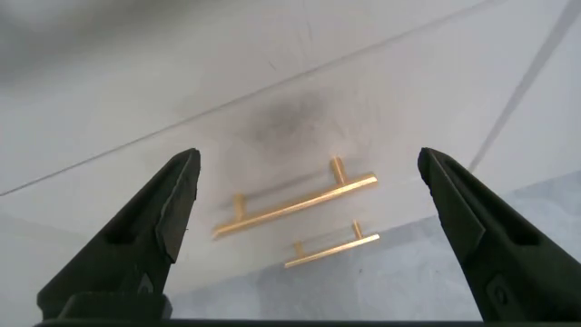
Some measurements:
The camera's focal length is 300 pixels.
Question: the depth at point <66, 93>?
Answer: approximately 13.7 cm

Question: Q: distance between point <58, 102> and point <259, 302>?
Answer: approximately 64.3 cm

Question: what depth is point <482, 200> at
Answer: approximately 9.2 cm

